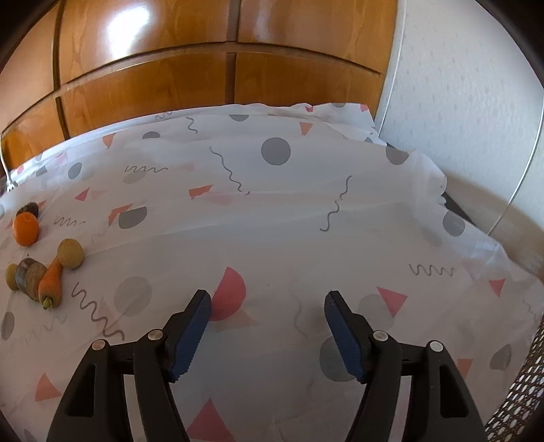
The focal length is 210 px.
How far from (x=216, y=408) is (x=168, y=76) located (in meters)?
0.456

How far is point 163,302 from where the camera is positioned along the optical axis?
113mm

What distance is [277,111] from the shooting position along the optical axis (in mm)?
341

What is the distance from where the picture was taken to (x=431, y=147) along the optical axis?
1.034 feet

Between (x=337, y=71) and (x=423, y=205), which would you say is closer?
(x=423, y=205)

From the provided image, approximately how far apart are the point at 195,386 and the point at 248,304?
0.188 feet

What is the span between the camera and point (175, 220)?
6.31 inches

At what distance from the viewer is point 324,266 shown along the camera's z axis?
14.2cm

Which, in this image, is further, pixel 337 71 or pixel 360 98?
pixel 360 98

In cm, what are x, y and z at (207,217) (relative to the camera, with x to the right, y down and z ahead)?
(-4.7, -1.6, 16.5)

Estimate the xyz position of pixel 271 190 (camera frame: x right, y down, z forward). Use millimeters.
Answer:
(5, -45, 196)

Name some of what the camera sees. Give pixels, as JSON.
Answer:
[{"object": "small carrot", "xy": [51, 283]}, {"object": "yellow-green ball", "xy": [70, 252]}]

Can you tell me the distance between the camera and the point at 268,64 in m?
0.303

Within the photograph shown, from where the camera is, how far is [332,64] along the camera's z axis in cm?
32.0

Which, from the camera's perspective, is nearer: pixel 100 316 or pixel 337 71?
pixel 100 316

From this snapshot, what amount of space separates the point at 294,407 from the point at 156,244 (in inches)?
5.49

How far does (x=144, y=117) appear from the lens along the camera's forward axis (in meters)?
0.302

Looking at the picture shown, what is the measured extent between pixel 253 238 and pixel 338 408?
126 mm
